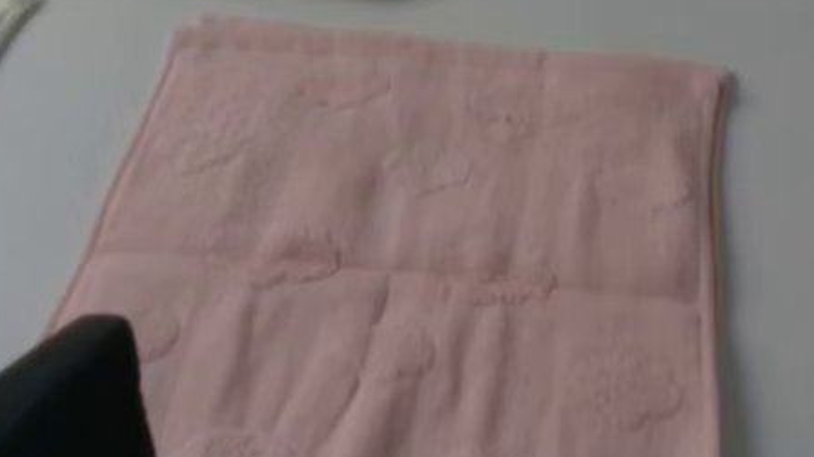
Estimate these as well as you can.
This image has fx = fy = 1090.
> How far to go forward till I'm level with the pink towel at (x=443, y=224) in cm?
27.2 centimeters
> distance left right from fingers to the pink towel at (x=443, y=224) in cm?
Left 3.7 centimeters
